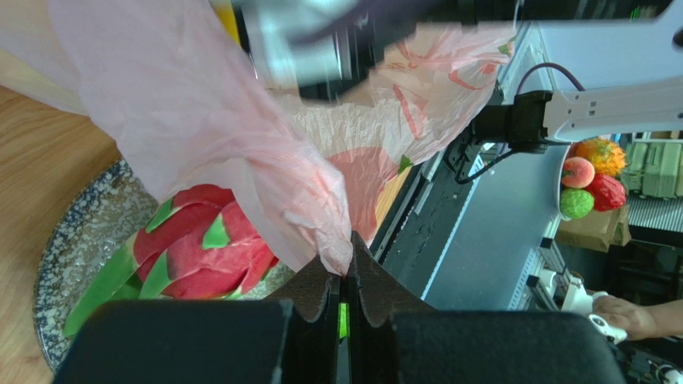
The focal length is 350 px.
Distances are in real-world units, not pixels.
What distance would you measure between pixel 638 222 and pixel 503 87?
394.2 cm

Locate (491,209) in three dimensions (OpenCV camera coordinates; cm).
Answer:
(28.5, 2.7, 67.8)

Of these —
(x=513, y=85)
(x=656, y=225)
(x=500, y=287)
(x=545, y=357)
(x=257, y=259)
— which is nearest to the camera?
(x=545, y=357)

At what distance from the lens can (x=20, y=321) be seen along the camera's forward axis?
0.24 m

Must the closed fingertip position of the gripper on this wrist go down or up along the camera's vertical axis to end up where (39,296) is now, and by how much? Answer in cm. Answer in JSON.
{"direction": "down", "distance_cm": 4.9}

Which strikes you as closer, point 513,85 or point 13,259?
point 13,259

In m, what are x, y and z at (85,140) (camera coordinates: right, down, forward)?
(-0.193, -0.041, 0.253)

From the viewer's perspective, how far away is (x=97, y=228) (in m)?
0.26

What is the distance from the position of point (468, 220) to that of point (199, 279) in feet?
1.67

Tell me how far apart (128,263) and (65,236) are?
0.05 metres

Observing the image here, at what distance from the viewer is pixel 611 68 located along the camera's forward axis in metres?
0.73

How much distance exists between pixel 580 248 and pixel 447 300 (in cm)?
337.2

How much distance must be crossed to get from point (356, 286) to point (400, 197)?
427 millimetres

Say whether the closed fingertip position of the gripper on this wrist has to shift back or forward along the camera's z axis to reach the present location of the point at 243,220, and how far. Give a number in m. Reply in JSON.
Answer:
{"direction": "forward", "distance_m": 0.085}

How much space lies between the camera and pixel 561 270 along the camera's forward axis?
95.0 cm

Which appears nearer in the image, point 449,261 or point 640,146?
point 449,261

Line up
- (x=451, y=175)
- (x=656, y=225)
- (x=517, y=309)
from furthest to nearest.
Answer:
(x=656, y=225), (x=517, y=309), (x=451, y=175)

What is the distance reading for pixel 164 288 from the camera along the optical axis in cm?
22.5

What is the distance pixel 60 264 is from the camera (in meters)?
0.24

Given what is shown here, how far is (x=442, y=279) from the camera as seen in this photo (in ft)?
1.94

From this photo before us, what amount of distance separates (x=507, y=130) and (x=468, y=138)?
64 mm

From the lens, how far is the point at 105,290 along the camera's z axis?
0.778 feet

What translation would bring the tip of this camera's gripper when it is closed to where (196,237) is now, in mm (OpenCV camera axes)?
(-98, 8, 78)

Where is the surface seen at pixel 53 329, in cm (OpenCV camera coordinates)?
(-20.5, 9.4, 24.0)

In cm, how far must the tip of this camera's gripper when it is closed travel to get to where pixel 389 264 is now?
36.5

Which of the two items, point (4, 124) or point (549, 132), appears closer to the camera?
point (4, 124)

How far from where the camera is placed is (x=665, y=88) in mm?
343
